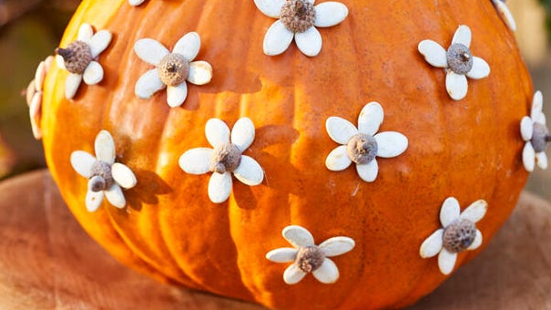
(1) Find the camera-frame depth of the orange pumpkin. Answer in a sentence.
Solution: That's 669 millimeters.
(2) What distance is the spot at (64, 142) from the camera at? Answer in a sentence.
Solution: I'd estimate 712 millimeters.
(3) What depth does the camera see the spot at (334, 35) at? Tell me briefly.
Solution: Close to 674 millimeters.
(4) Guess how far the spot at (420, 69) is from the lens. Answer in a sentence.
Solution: It's 682 millimeters away.
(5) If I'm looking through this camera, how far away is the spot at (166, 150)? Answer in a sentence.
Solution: It's 681 millimeters away.
